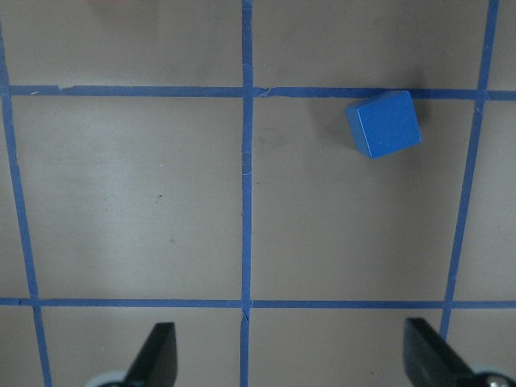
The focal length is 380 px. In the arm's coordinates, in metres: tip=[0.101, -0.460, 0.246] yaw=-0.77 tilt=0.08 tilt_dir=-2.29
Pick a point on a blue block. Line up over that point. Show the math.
Blue block: pixel (382, 121)
Spot straight below the gripper: (269, 203)
Offset right in the picture ≈ 0.102 m
Offset up in the picture ≈ 0.085 m
Picture right, in the arm's axes = (cos(yaw), sin(yaw)) = (cos(-0.77), sin(-0.77)) = (0.718, -0.696)
Picture up, in the arm's axes = (-sin(yaw), cos(yaw)) = (0.696, 0.718)
Move = offset right × picture right + offset up × picture up = 0.102 × (0.718, -0.696) + 0.085 × (0.696, 0.718) = (0.132, -0.010) m
Target = tip + move = (0.101, -0.460) + (0.132, -0.010) = (0.233, -0.470) m
Length of the move = √(0.132² + (-0.010)²) = 0.132 m
Lined up before moving (within 0.02 m)? 0.132 ≥ 0.02, so no
